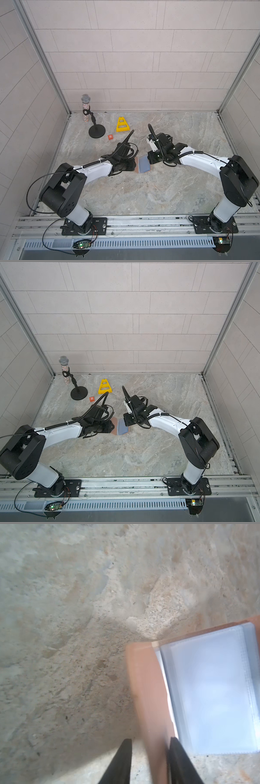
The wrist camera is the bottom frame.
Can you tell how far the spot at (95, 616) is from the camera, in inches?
4.5 in.
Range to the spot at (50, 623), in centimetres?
10.7 cm.
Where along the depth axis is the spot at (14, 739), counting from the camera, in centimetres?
9.9 cm.
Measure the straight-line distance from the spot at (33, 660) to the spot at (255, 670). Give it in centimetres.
15.6 cm.
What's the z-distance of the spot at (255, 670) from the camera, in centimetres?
9.7 cm.
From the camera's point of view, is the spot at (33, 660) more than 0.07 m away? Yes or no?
Yes.
